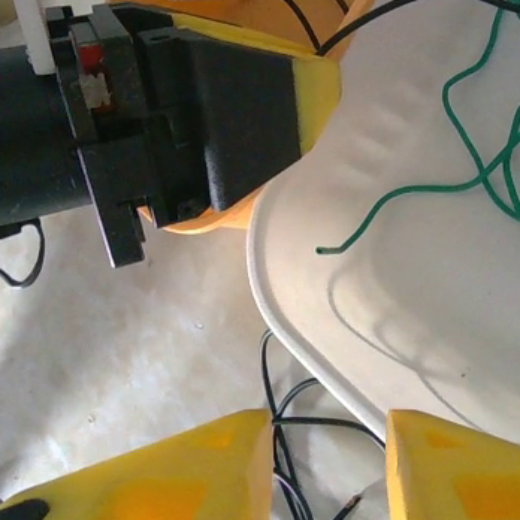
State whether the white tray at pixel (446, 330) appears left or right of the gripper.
right
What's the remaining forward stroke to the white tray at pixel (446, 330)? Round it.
approx. 6 inches
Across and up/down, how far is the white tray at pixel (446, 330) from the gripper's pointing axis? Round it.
2 inches to the right; 3 inches down
